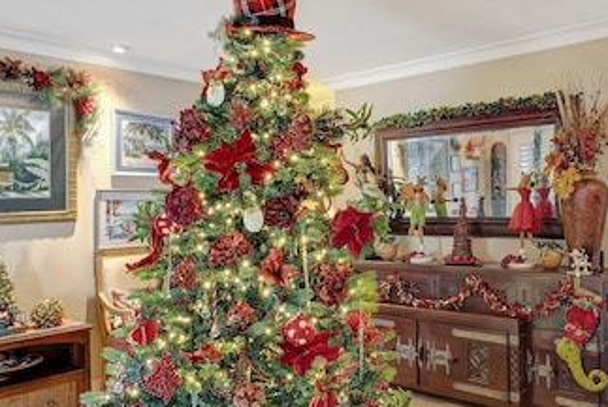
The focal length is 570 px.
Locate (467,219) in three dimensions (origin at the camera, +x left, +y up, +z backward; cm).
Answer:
(-127, -12, -428)

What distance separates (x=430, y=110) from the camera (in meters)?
4.48

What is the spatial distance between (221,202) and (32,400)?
2.32m

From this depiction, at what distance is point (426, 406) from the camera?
394 centimetres

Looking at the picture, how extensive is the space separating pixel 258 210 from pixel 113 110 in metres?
2.90

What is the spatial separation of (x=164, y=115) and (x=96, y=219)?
1.01 m

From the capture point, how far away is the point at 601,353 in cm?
323

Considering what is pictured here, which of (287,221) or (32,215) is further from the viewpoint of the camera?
(32,215)

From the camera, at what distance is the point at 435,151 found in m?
4.47

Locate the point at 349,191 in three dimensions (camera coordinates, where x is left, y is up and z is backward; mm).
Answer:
(-431, 116, -5205)

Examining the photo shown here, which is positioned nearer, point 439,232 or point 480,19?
point 480,19

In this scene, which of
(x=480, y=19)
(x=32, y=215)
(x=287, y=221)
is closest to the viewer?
(x=287, y=221)

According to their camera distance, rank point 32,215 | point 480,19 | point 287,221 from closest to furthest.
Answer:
point 287,221, point 480,19, point 32,215

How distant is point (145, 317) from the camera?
82.1 inches

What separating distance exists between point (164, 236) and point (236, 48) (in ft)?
2.44

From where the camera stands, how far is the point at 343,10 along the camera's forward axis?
331cm

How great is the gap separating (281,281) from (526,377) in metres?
2.29

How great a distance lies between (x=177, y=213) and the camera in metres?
2.05

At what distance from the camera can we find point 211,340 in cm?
201

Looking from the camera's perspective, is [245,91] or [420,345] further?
[420,345]

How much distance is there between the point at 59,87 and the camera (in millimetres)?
4148

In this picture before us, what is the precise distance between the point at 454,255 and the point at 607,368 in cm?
124

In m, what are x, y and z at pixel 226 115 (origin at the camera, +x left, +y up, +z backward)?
(0.27, 0.32, -2.12)
